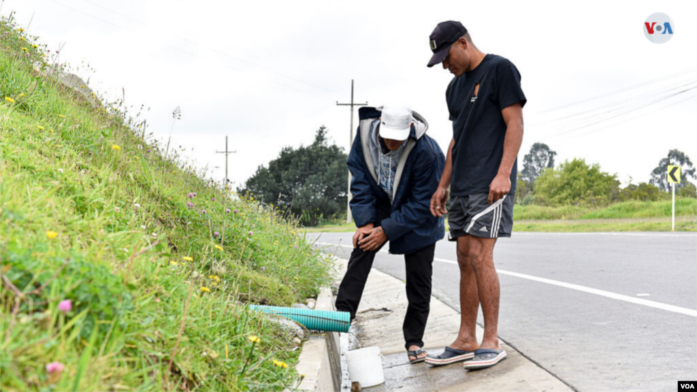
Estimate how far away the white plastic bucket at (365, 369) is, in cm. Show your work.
Edge pixels: (362, 348), (369, 387)
Physical size ≈ 25.2 cm
Size in the image = sqrt((369 - 362)^2 + (387 - 348)^2) = 40 px
Focal length ≈ 570 px
Distance from the camera = focal length * physical size / size in the image = 570 * 25.2 / 40 = 359.1 cm
